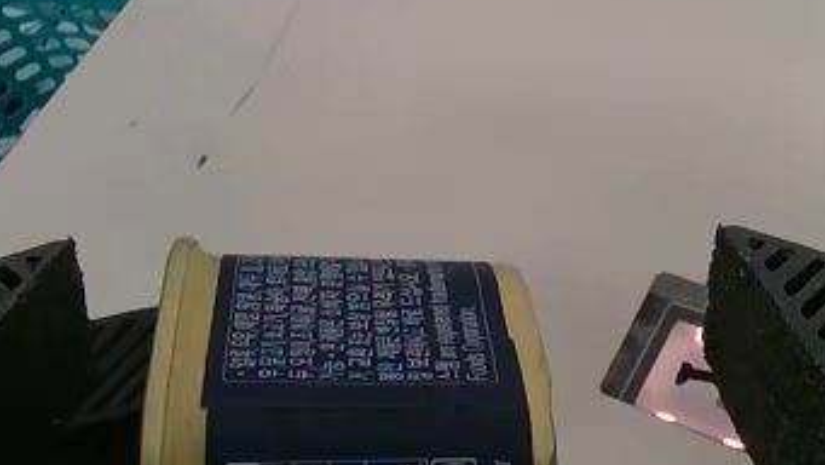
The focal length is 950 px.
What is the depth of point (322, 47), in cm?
47.7
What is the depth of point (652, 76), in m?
0.402
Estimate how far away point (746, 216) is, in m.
0.355
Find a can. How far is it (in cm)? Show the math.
Position in the image: (359, 441)
Opposite edges: (143, 461), (555, 461)
Span in pixels = 555 − 143 = 412 px
Real span ≈ 5.2 cm
Distance from the camera = focal length × real span / span in pixels = 950 × 5.2 / 412 = 12.0 cm
